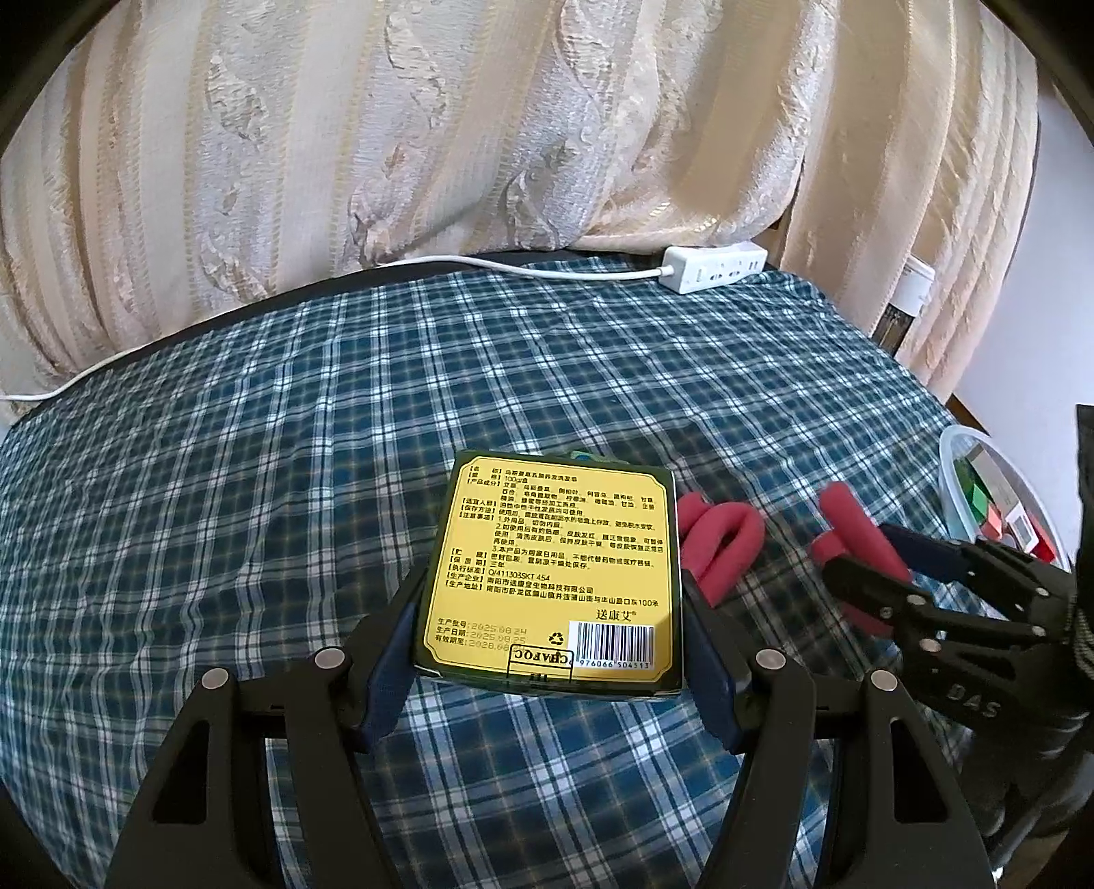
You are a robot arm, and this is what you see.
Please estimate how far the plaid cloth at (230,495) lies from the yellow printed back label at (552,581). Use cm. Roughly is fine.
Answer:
20 cm
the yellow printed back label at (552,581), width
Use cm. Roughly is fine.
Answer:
6 cm
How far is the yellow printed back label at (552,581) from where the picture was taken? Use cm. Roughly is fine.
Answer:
10 cm
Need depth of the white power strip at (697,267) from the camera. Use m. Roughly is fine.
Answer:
0.38 m
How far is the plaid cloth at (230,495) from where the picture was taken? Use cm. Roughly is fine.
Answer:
19 cm
